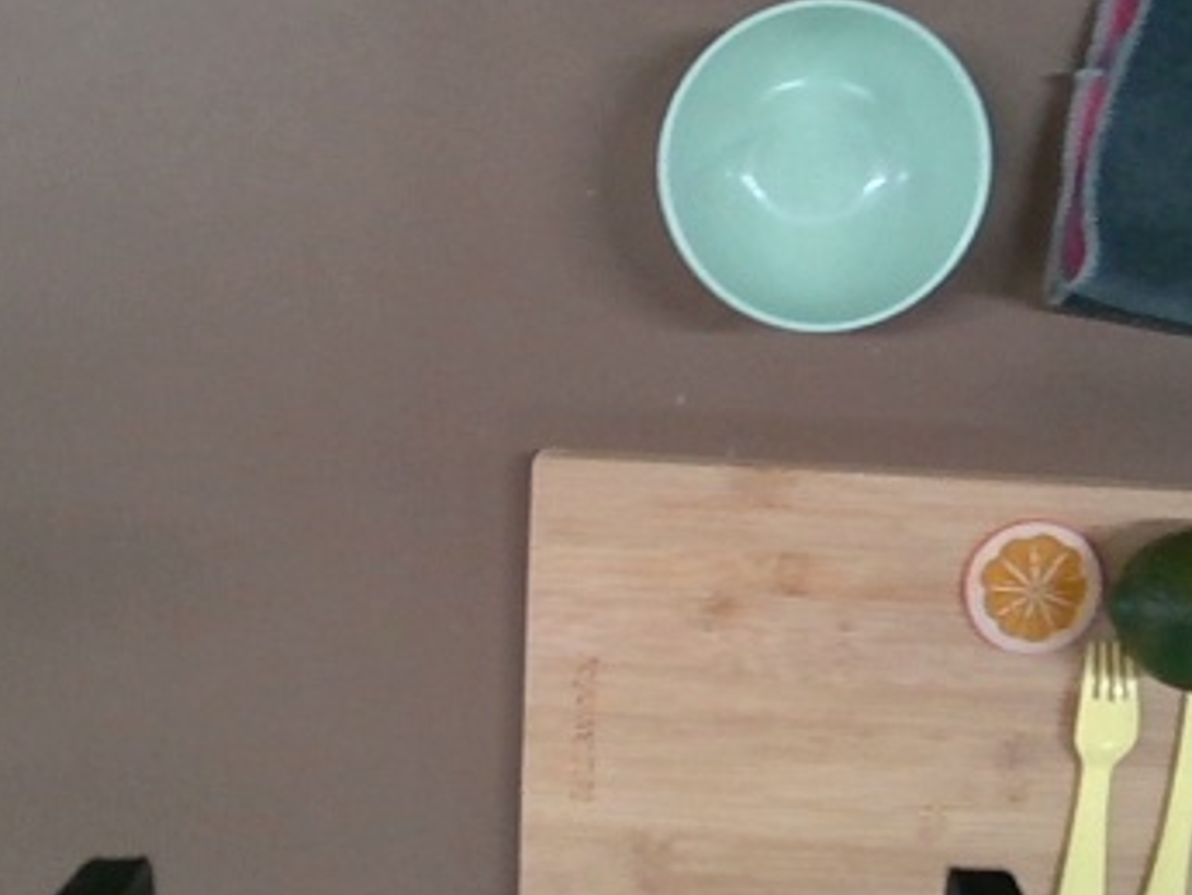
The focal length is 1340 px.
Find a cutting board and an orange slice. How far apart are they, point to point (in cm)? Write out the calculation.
Cutting board: pixel (775, 734), depth: about 58.4 cm
Orange slice: pixel (1031, 578), depth: about 56.1 cm
Gap in the image plane: about 12.7 cm
Depth gap = 58.4 - 56.1 = 2.3 cm
Straight-line distance = sqrt(gap in the image plane^2 + depth gap^2) = sqrt(12.7^2 + 2.3^2) = 12.9 cm
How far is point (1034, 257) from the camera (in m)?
0.549
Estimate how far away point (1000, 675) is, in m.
0.575
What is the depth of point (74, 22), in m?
0.539
